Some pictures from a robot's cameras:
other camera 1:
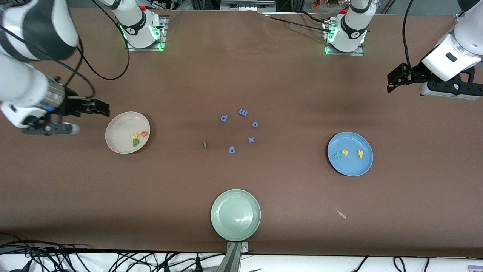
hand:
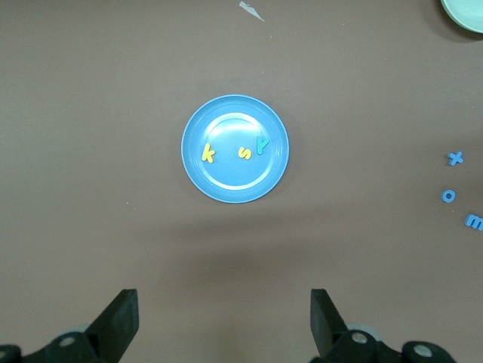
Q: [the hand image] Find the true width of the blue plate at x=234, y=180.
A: 198 mm
